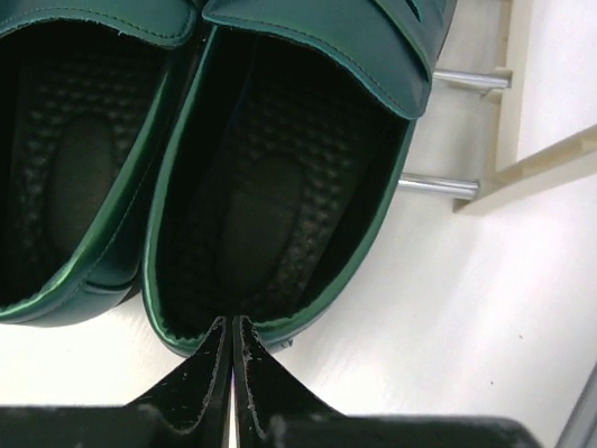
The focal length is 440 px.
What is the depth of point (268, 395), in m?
0.085
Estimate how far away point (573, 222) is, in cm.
25.1
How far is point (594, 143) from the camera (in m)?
0.152
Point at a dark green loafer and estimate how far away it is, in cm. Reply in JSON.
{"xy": [286, 152], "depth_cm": 20.4}
